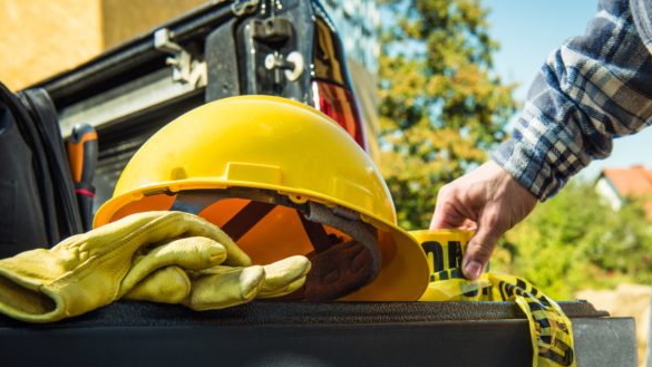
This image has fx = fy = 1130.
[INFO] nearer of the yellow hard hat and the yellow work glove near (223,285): yellow work glove
